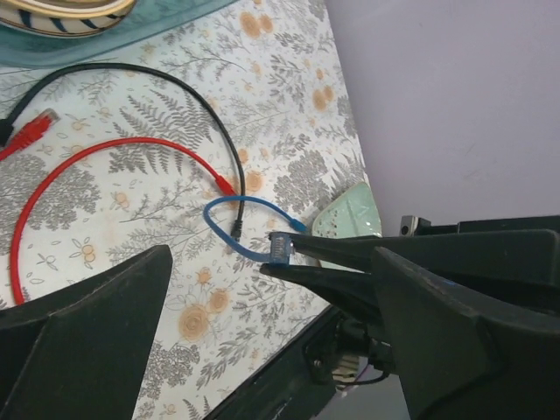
How far is the red connector @ (33, 130) beyond where the jaws currently end, along the gripper axis, in centimeters? Tell me briefly.
15.3cm in the pointing direction.
Horizontally speaking, is the red connector @ (33, 130) right of the tool tip? Answer yes or no.
no
